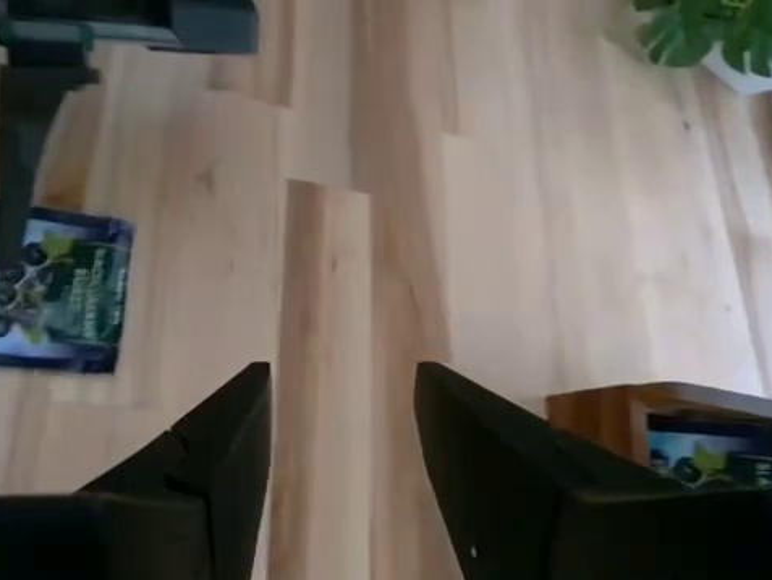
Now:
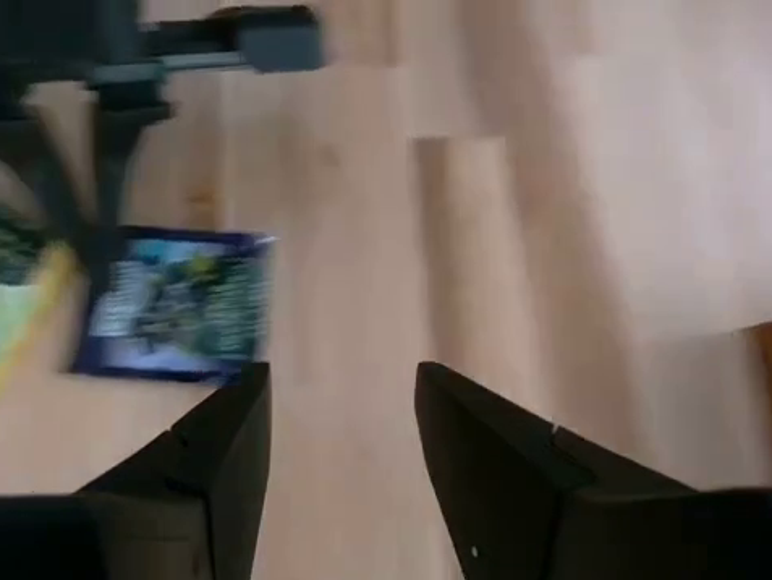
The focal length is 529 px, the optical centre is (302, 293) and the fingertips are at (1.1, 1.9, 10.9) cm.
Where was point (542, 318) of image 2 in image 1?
[384, 367]
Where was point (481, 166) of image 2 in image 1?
[350, 217]
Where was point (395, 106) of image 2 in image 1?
[279, 145]
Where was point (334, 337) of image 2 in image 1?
[187, 345]
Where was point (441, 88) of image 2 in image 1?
[323, 138]
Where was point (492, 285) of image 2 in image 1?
[343, 330]
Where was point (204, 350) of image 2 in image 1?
[55, 336]
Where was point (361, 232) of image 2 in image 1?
[226, 255]
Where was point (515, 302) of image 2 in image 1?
[361, 348]
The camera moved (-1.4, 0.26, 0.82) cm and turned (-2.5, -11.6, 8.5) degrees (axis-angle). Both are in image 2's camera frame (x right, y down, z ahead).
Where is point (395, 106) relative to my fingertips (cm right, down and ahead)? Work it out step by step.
In image 1: (279, 145)
Lens distortion: small
Without the rotation = (279, 145) rotated by (2.5, 11.6, -8.5) degrees = (363, 116)
Parallax in x = 363 - 395 = -32 px
Pixels from centre = 363 - 302 = 61 px
Depth = (focal length × move right - pixels from centre × move ahead) / parallax = (529 × (-1.4) - 61 × 0.82) / (-32) = (-740.6 - 50.02) / (-32) = -790.62 / (-32) = 24.7 cm
Right of the camera = (x - centre x) × depth / focal length = (395 - 302) × 24.7 / 529 = 4.3 cm
Down from the camera = (y - centre y) × depth / focal length = (106 - 293) × 24.7 / 529 = -8.7 cm
From the fingertips = (right, down, depth) - fingertips = (4.3, -8.7, 24.7) - (1.1, 1.9, 10.9) = (3.2, -10.6, 13.8) cm
Between the fingers? no
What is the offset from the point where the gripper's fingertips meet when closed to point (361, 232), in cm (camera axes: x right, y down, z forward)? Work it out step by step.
In image 1: (226, 255)
Lens distortion: small
Without the rotation = (226, 255) rotated by (2.5, 11.6, -8.5) degrees = (327, 236)
Parallax in x = 327 - 361 = -34 px
Pixels from centre = 327 - 302 = 25 px
Depth = (focal length × move right - pixels from centre × move ahead) / parallax = (529 × (-1.4) - 25 × 0.82) / (-34) = (-740.6 - 20.5) / (-34) = -761.1 / (-34) = 22.4 cm
Right of the camera = (x - centre x) × depth / focal length = (361 - 302) × 22.4 / 529 = 2.5 cm
Down from the camera = (y - centre y) × depth / focal length = (232 - 293) × 22.4 / 529 = -2.6 cm
From the fingertips = (right, down, depth) - fingertips = (2.5, -2.6, 22.4) - (1.1, 1.9, 10.9) = (1.4, -4.5, 11.5) cm
Between the fingers? no
